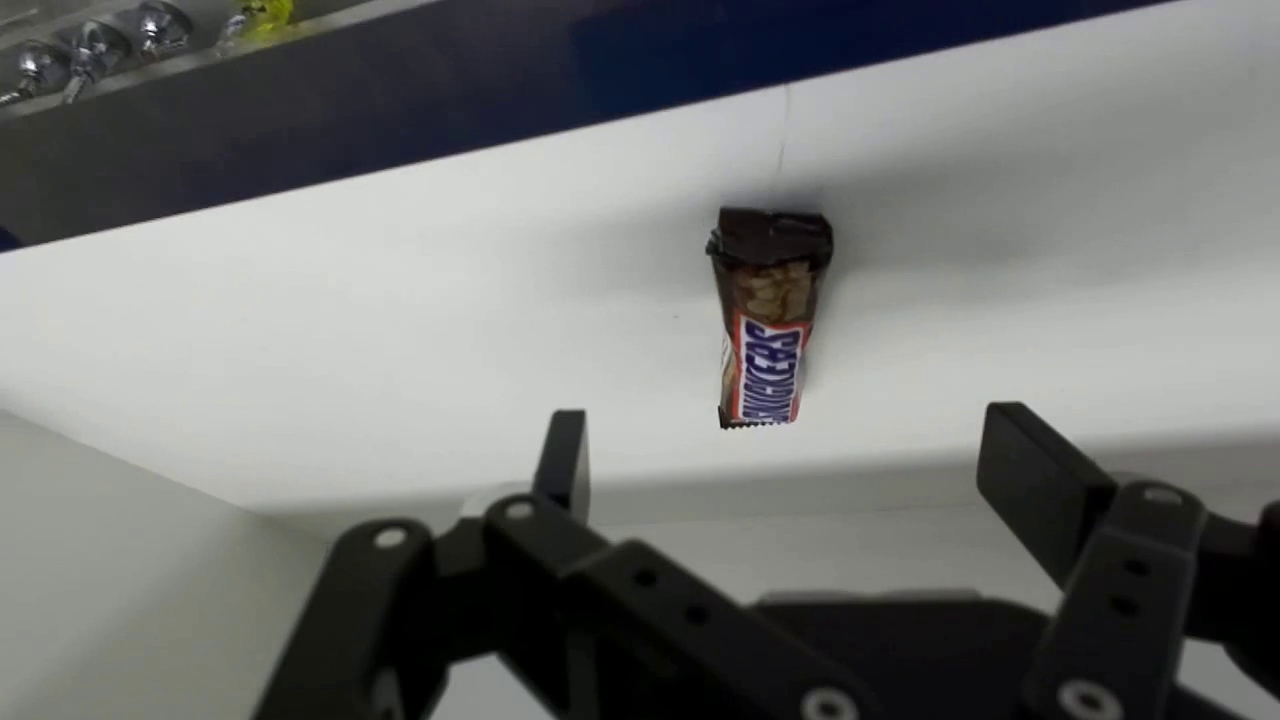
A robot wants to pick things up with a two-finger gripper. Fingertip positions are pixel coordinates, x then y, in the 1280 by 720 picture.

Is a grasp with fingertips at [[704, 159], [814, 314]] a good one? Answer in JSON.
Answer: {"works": false, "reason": "finger_hits_object"}

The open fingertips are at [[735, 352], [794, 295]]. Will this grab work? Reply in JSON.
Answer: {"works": false, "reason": "too_narrow"}

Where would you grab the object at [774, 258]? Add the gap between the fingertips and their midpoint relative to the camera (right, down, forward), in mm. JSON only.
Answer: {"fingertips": [[693, 322], [834, 322]], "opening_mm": 47, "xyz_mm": [39, -10, 243]}

